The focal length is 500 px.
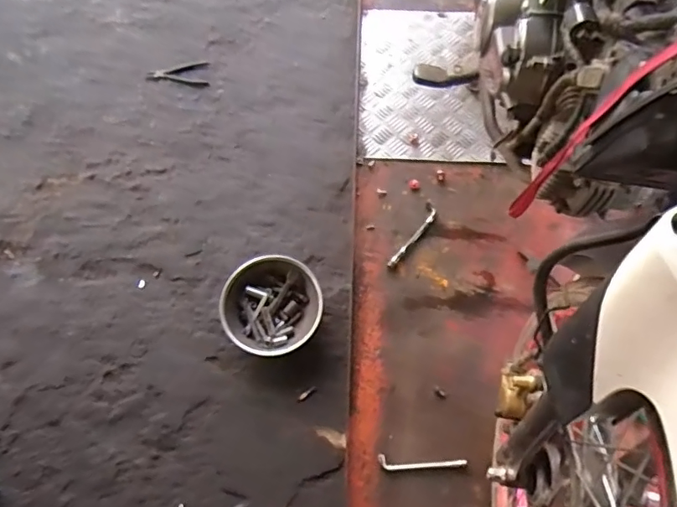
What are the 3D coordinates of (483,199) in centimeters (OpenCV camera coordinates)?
(30.3, -11.2, 106.1)

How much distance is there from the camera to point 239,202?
151.3 cm

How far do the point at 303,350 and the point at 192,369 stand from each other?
303 millimetres

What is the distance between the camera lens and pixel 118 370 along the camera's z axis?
131.9cm

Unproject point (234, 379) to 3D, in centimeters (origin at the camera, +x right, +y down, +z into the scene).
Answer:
(-27.9, 33.6, 132.9)

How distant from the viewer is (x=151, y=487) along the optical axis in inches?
49.91

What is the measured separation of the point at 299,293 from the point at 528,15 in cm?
86.0

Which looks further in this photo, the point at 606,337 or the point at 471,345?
the point at 471,345

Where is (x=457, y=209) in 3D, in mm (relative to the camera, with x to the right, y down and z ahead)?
(249, -91, 1059)

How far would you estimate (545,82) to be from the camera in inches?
29.88

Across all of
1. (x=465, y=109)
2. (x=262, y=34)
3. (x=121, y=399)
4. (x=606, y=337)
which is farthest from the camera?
(x=262, y=34)

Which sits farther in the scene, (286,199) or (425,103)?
(286,199)

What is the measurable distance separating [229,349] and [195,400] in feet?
0.509

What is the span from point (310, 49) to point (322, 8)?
0.173m

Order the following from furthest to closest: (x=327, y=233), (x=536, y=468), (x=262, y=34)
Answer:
(x=262, y=34)
(x=327, y=233)
(x=536, y=468)

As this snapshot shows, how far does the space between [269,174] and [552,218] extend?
85.3cm

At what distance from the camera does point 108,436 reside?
4.126 ft

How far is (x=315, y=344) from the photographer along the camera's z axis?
1.326 metres

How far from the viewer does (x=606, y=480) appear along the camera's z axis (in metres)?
0.590

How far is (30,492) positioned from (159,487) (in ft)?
1.019

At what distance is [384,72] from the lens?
1.162m

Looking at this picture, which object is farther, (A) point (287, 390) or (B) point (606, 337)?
(A) point (287, 390)

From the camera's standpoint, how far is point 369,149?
3.579 ft
